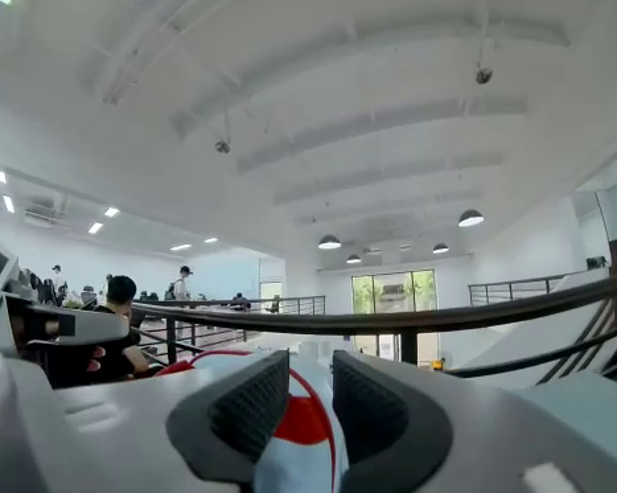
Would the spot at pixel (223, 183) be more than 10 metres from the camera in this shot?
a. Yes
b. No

b. No

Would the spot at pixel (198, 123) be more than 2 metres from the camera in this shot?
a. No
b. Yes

b. Yes

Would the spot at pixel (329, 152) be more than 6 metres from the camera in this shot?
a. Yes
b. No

b. No

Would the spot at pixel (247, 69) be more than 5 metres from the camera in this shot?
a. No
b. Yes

a. No

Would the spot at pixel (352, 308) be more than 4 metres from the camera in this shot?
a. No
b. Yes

b. Yes

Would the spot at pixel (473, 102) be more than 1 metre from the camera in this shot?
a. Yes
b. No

a. Yes

